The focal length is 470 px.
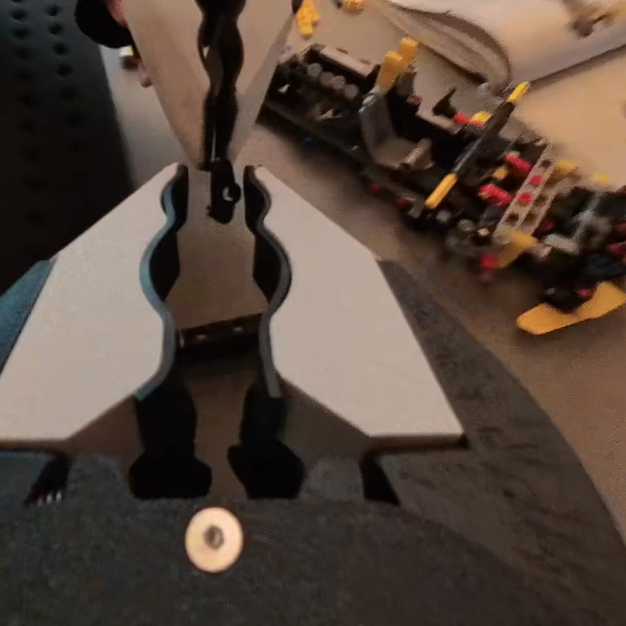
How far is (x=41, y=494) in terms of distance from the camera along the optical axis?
60mm

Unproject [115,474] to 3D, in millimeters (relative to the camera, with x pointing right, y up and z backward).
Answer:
(-25, -20, -60)

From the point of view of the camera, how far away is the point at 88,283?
0.083m

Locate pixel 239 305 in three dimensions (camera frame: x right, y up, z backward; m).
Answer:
(-0.037, 0.005, -0.228)

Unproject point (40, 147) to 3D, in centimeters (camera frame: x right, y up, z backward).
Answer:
(-14.6, 8.8, -21.6)

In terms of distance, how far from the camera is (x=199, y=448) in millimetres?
201

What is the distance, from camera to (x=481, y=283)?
0.260 meters

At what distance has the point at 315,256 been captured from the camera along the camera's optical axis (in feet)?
0.321

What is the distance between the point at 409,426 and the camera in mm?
73

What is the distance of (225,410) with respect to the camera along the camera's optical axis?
20.8 centimetres

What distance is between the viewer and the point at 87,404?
67 millimetres

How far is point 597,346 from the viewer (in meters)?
0.257
